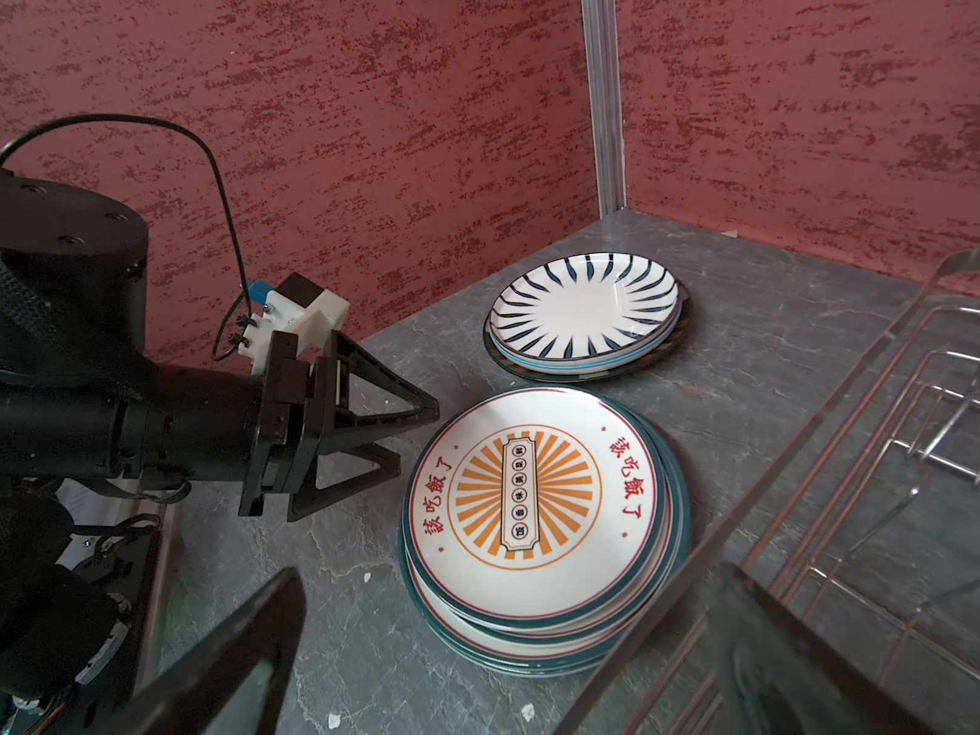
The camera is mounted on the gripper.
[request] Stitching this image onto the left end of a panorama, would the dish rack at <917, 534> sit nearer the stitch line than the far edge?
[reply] Yes
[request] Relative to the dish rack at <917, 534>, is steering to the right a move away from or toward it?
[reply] Toward
